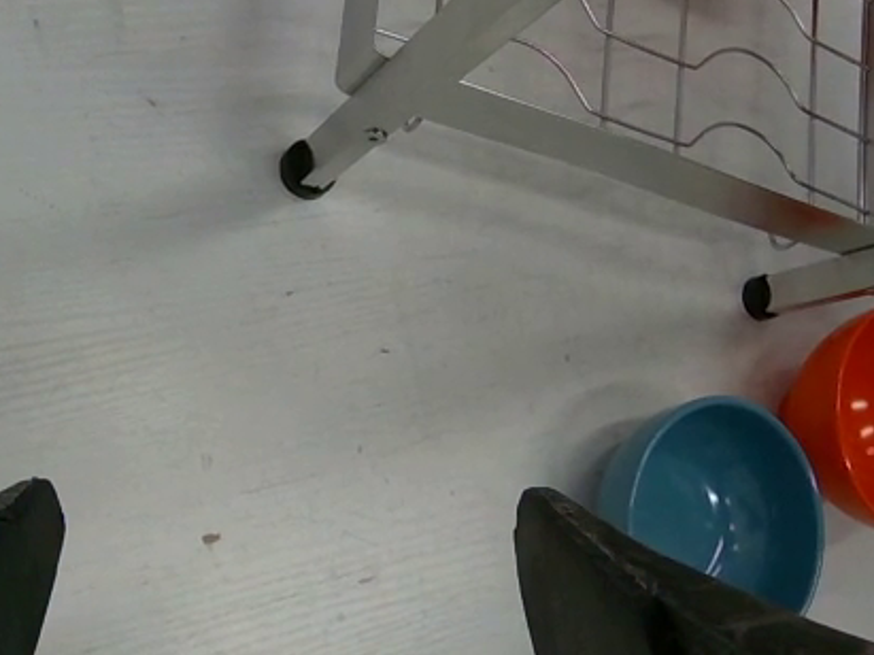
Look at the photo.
Query: Is the blue bowl at 709,488 currently to the right of your hand? Answer in JSON.
Result: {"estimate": true}
Query: Is the dish rack at 596,43 beyond a 9 inches straight-line reach from the fingertips of the gripper? Answer in JSON.
Result: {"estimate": true}
Query: Considering only the image's vertical axis, to reach the blue bowl at 709,488, which way does the dish rack at 596,43 need to move? Answer in JSON.
Result: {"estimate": "down"}
